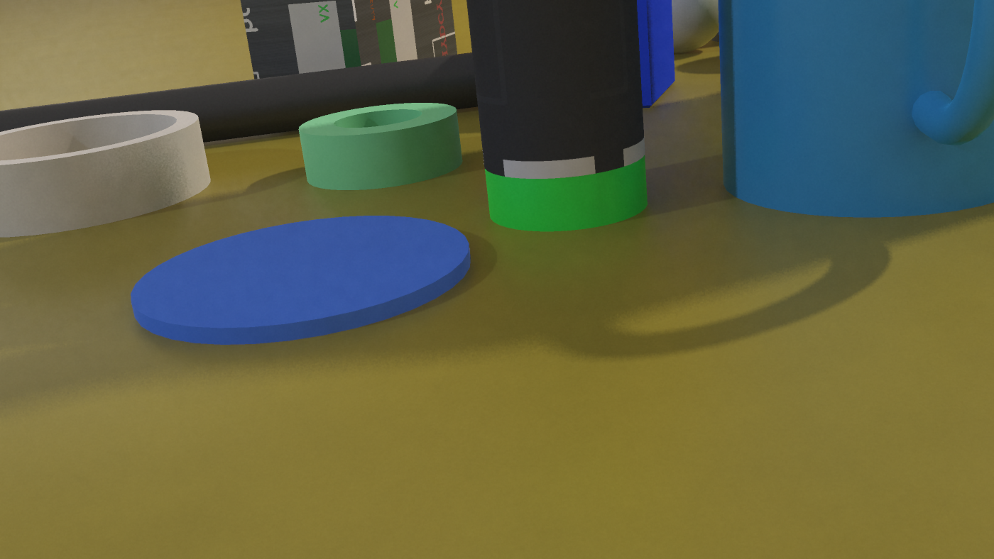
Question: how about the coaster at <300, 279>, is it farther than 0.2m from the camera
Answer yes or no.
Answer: Yes

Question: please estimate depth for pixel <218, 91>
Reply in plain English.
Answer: In camera coordinates, pixel <218, 91> has a depth of 0.453m.

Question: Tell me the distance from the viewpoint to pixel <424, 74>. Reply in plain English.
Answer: Judging by eye, pixel <424, 74> is 0.463m from the camera.

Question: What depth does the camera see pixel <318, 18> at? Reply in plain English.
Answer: In this image, the depth of pixel <318, 18> is roughly 0.505m.

